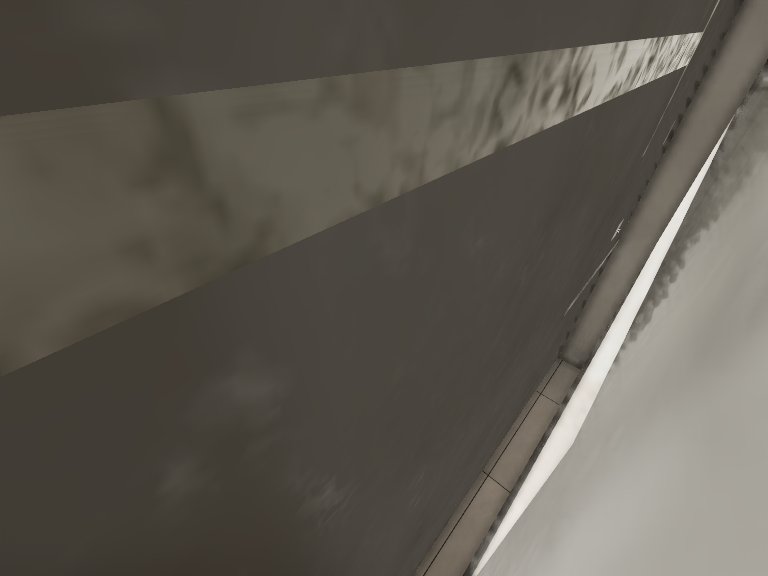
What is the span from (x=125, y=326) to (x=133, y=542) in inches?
4.67

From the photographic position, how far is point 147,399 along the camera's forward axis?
0.449 feet

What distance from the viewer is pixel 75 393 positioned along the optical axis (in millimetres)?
115

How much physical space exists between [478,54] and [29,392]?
0.243 metres

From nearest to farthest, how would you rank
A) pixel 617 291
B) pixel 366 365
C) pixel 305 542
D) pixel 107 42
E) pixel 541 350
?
pixel 107 42
pixel 366 365
pixel 305 542
pixel 541 350
pixel 617 291

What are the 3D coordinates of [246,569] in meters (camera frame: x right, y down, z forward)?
(-0.102, 0.209, 0.265)

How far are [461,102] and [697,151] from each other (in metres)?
1.701

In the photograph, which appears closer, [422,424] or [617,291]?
[422,424]

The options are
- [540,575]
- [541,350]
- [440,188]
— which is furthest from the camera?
[541,350]

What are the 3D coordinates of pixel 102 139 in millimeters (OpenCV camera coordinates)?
(-73, -38, 92)

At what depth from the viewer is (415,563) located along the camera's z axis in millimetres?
1214

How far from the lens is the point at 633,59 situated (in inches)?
17.73

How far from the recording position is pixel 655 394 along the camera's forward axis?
0.115 meters

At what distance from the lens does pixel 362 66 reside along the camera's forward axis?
14.3 cm

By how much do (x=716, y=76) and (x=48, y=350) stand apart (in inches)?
73.80

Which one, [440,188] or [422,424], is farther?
[422,424]

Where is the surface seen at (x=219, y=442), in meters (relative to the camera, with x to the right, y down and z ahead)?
(-0.083, 0.078, 0.179)

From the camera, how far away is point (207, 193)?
0.119 m

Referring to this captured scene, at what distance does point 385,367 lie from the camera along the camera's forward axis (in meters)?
0.293

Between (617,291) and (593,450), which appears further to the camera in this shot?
(617,291)

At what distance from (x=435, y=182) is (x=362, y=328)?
0.344 feet

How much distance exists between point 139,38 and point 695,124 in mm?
1847

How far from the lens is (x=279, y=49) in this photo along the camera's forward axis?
116 millimetres
